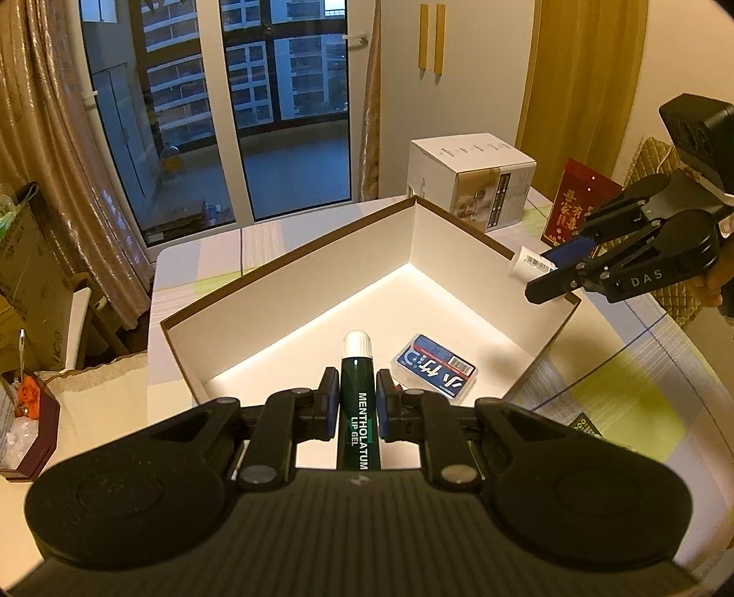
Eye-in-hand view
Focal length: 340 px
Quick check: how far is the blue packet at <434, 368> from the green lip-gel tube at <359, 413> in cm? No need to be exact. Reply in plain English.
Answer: The estimated distance from the green lip-gel tube at <359, 413> to the blue packet at <434, 368> is 25 centimeters.
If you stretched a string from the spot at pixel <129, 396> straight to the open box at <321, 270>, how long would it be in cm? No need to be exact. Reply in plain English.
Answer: The open box at <321, 270> lies at a distance from the spot at pixel <129, 396> of about 59 centimeters.
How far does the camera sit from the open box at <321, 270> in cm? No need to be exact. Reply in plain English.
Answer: The open box at <321, 270> appears at a camera distance of 39 centimeters.
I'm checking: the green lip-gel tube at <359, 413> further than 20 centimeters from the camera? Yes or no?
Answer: no
